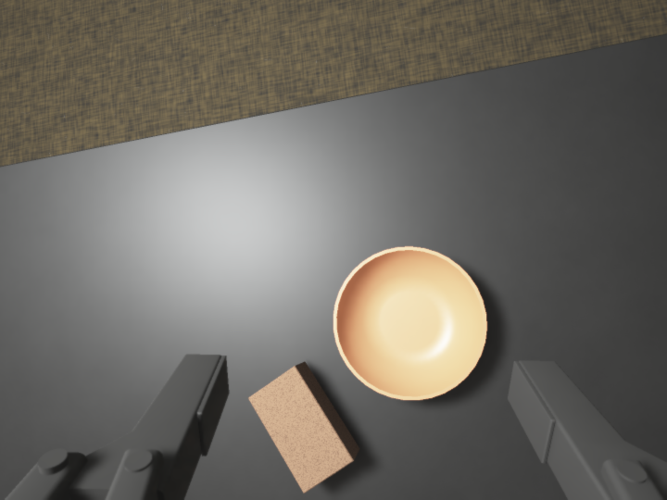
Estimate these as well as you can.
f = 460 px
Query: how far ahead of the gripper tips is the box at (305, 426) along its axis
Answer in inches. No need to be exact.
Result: 9 in
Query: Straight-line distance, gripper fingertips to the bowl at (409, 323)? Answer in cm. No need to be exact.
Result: 33 cm
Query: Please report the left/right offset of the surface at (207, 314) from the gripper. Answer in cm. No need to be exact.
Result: 15 cm left
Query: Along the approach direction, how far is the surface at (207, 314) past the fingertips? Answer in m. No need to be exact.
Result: 0.33 m
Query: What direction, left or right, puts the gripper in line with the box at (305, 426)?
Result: left
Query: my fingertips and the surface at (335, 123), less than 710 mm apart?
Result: yep
